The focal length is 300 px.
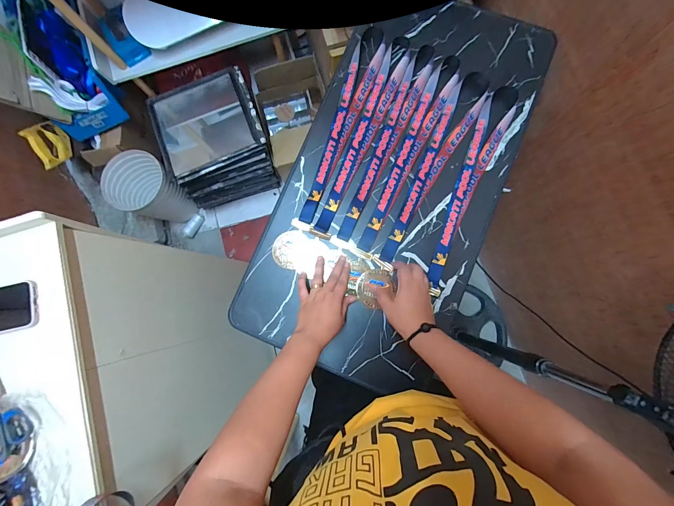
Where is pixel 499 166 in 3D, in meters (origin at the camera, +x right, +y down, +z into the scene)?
(0.325, -0.173, 0.605)

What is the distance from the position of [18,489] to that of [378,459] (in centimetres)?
54.1

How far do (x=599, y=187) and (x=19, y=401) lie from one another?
44.76 inches

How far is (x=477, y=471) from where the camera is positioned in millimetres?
239

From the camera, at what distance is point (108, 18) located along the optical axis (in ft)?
3.34

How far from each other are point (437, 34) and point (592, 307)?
2.514 feet

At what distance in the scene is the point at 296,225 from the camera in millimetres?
600

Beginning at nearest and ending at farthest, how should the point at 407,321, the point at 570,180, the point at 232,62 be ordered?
the point at 407,321 → the point at 570,180 → the point at 232,62

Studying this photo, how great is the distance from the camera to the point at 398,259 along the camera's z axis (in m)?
0.59

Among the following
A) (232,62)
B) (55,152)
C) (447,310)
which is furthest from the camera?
(232,62)

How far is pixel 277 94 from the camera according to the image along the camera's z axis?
127.0 cm

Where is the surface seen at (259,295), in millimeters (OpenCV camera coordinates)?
(-152, 83, 590)

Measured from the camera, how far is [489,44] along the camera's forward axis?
65.1cm

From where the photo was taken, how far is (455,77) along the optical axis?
0.62m

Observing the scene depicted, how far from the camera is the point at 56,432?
45.5cm

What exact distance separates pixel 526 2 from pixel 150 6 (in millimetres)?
1073

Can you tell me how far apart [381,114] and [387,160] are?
0.10m

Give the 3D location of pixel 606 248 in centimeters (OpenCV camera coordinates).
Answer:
(62.0, -1.0, 69.5)

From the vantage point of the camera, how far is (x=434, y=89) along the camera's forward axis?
0.62 meters

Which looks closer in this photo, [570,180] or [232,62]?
[570,180]

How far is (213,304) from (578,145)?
42.10 inches

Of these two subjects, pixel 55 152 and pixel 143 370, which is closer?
pixel 143 370

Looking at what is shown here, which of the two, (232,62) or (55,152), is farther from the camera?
(232,62)
